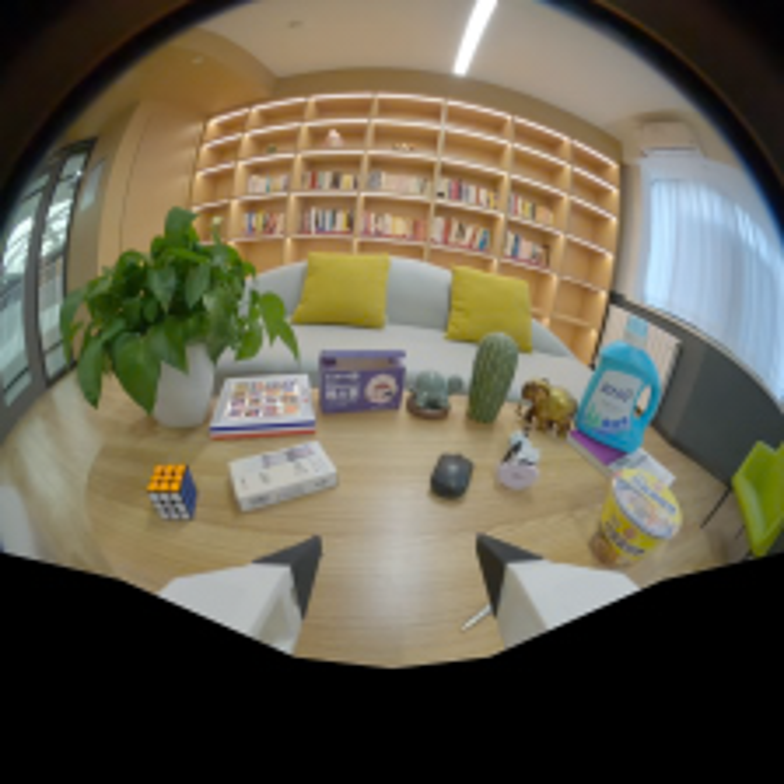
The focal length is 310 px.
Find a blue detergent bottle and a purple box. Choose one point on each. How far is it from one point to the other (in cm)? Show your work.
Blue detergent bottle: pixel (617, 397), depth ≈ 48.8 cm
Purple box: pixel (362, 379), depth ≈ 56.7 cm
Gap in the image plane ≈ 50.6 cm
Depth gap = 56.7 - 48.8 = 7.9 cm
Straight-line distance = sqrt(gap in the image plane^2 + depth gap^2) = sqrt(50.6^2 + 7.9^2) = 51.2 cm
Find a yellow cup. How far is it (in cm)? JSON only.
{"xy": [635, 516], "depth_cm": 24.9}
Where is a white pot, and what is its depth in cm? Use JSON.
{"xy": [183, 393], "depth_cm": 42.1}
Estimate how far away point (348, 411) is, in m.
0.589
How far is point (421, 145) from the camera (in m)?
1.976
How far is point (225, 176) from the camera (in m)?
2.122
